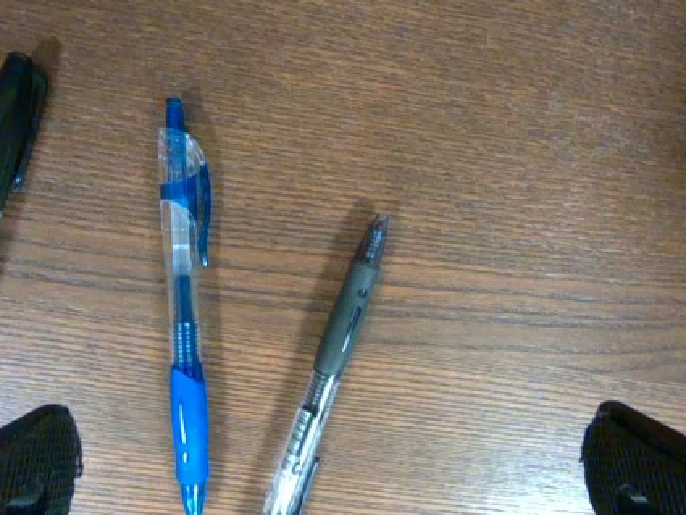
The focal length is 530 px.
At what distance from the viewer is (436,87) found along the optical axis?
0.182 metres

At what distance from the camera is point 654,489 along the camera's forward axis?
7.7 cm

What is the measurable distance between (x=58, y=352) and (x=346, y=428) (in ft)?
0.339

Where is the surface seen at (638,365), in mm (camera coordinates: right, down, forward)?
(111, 41, 198)

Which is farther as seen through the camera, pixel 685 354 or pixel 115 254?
pixel 685 354

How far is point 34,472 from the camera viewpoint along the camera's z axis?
82 millimetres

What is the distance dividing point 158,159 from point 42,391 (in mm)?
89

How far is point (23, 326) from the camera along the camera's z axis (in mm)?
177

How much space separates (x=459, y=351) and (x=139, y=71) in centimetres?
14.7

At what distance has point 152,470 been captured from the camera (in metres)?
0.185

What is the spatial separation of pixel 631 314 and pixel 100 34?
21.2 centimetres

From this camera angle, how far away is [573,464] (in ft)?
0.653

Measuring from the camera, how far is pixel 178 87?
0.175 metres

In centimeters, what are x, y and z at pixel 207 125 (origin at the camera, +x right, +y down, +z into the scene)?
(-4.6, -4.5, 17.7)

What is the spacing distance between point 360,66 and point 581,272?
0.357ft

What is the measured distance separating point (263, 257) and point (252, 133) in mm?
43

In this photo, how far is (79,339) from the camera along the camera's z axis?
17.9 cm

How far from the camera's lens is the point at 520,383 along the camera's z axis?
19.4cm

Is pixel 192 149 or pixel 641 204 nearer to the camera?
pixel 192 149

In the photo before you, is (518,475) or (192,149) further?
(518,475)

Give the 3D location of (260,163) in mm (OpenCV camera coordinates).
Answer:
(-28, -32, 179)
